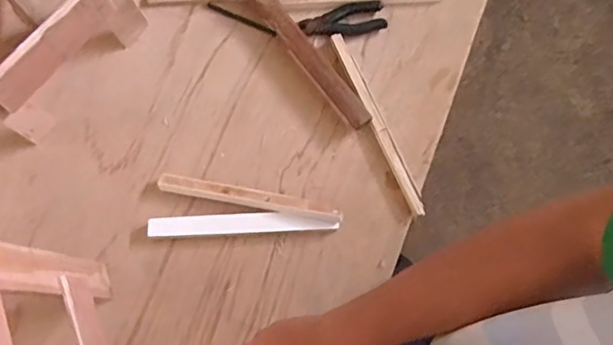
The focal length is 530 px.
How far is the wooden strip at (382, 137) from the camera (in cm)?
74.2
